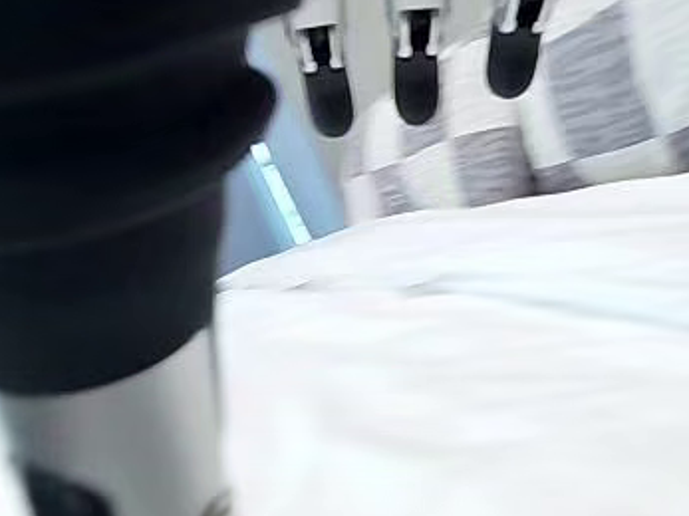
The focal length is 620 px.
From where the camera stands, is the spot at (50, 209) or the spot at (217, 513) closer? the spot at (50, 209)
Straight-line distance, the spot at (608, 298) to the spot at (4, 441) (meters)? approximately 0.335m
Say whether the spot at (215, 348) sits closer to the lens than the spot at (608, 298) does. yes
If I drew a straight line from the spot at (217, 513) to the spot at (620, 92), how long would it be (meters)? approximately 0.570m
Compute the depth difference, the spot at (620, 92) minus the spot at (545, 421). [meters] approximately 0.289m
Find the real distance, not the image one, between the spot at (50, 209) and the spot at (215, 348). [meters] approximately 0.037m
